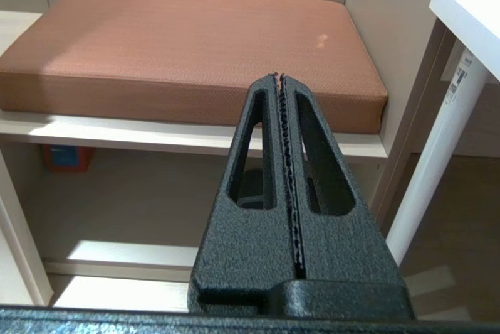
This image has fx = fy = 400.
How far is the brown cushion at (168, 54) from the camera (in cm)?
73.2
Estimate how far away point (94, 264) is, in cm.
88.0
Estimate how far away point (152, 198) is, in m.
1.001
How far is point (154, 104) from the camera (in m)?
0.692
